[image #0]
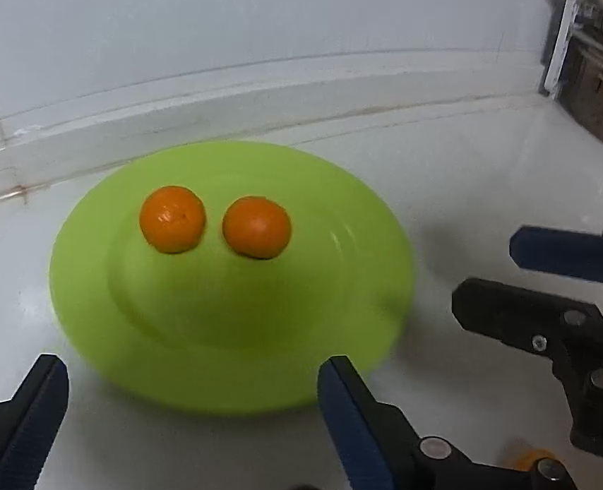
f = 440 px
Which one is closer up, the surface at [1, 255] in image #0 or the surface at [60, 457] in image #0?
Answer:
The surface at [60, 457] in image #0.
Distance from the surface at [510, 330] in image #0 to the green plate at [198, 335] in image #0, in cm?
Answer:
15.7 centimetres.
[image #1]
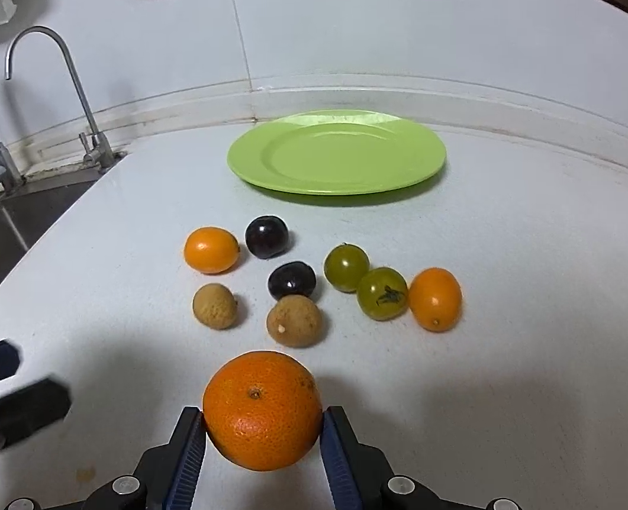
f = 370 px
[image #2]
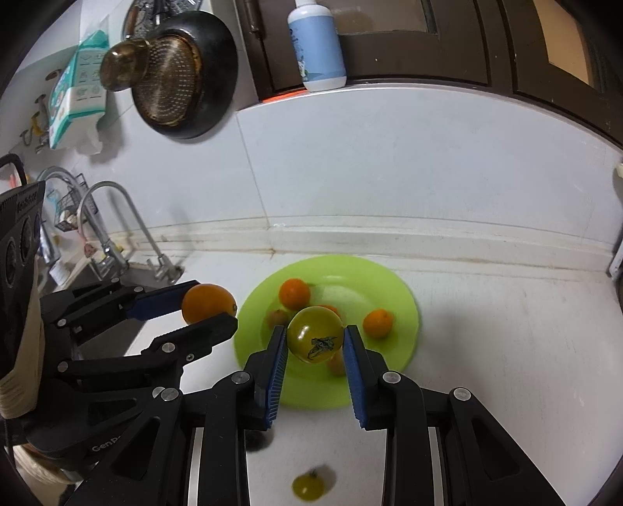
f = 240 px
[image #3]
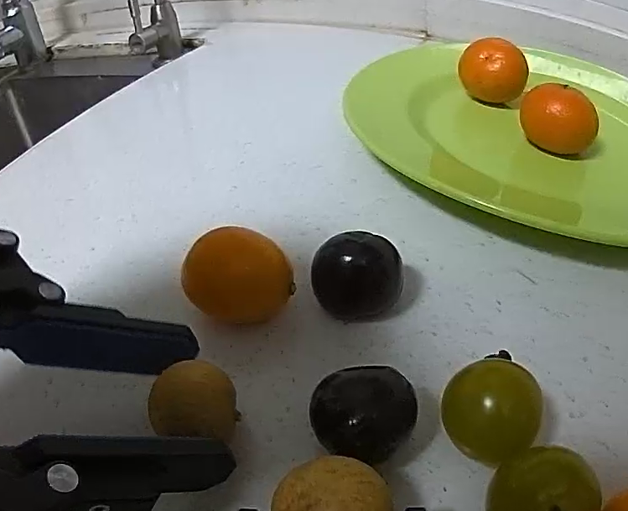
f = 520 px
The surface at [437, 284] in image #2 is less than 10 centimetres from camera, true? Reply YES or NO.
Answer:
NO.
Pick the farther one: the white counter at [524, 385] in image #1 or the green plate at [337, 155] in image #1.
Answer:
The green plate.
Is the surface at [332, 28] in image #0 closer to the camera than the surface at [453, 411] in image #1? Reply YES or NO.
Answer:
NO.
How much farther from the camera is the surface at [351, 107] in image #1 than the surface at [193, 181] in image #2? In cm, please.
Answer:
8.7 centimetres.
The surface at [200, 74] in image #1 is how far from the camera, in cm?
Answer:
47.1 centimetres.
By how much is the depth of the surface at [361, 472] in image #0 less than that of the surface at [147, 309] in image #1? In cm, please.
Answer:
13.6 centimetres.
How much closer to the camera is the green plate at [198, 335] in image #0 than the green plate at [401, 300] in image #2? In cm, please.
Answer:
4.8 centimetres.
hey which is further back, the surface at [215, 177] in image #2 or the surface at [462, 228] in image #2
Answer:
The surface at [215, 177] in image #2.
